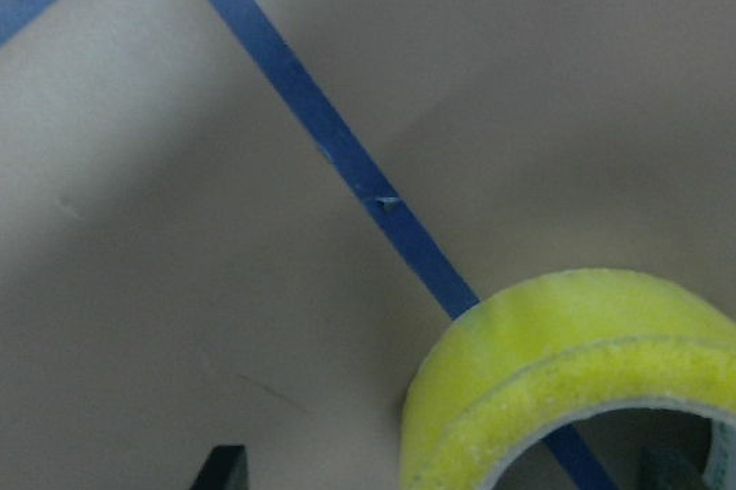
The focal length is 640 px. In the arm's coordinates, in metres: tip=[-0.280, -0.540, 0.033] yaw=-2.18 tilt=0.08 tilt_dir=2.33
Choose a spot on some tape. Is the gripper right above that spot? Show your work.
Tape: pixel (569, 347)
Going straight down, the gripper lands at: (437, 462)
Error right in the picture ≈ 0.030 m
Error up in the picture ≈ 0.033 m
Picture right, in the arm's axes = (cos(yaw), sin(yaw)) = (cos(-2.18), sin(-2.18)) = (-0.572, -0.820)
Picture up, in the arm's axes = (-sin(yaw), cos(yaw)) = (0.820, -0.572)
Move = error right · picture right + error up · picture up = 0.030 · (-0.572, -0.820) + 0.033 · (0.820, -0.572) = (0.010, -0.043) m
New position = tip + move = (-0.280, -0.540) + (0.010, -0.043) = (-0.270, -0.583) m
Length of the move = √(0.010² + (-0.043)²) = 0.044 m
Lined up (within 0.02 m)? 0.044 ≥ 0.02, so no
